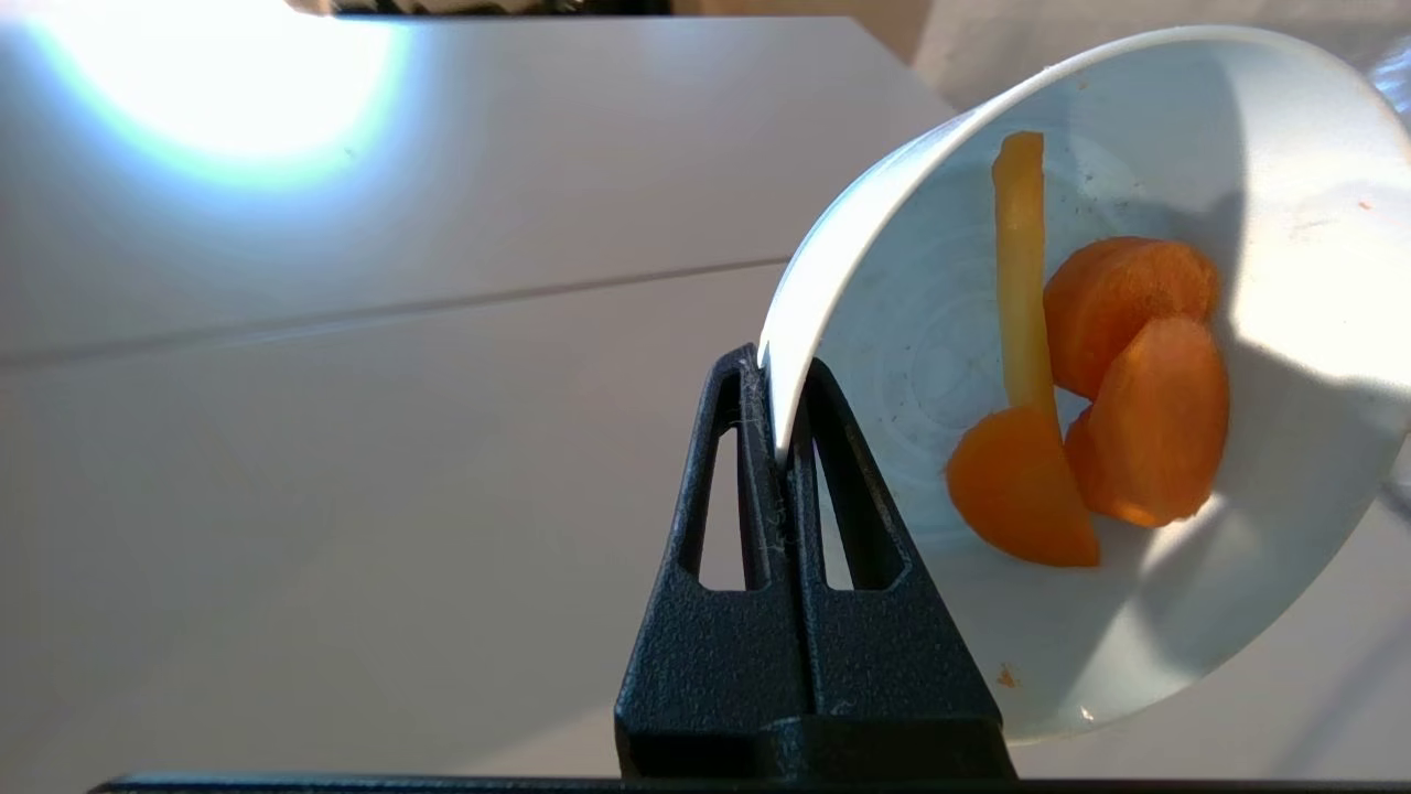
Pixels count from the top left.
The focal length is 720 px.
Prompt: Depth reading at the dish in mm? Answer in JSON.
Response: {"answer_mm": 162}

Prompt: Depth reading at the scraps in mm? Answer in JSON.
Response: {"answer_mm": 167}

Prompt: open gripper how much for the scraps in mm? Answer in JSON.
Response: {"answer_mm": 32}

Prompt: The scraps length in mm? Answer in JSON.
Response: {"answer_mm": 50}

